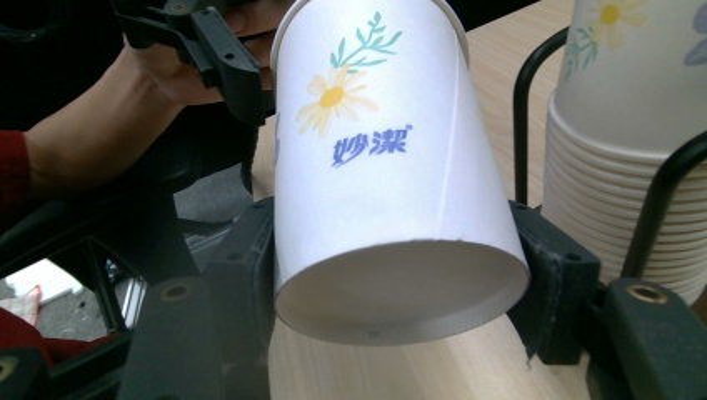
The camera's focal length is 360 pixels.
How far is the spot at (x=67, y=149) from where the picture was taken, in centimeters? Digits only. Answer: 33.7
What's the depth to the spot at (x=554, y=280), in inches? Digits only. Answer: 2.7
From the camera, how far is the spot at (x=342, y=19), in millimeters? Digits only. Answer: 77
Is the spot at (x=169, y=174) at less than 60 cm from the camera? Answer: Yes.
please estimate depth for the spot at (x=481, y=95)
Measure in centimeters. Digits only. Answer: 37.0
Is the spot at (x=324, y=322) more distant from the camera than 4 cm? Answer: Yes.
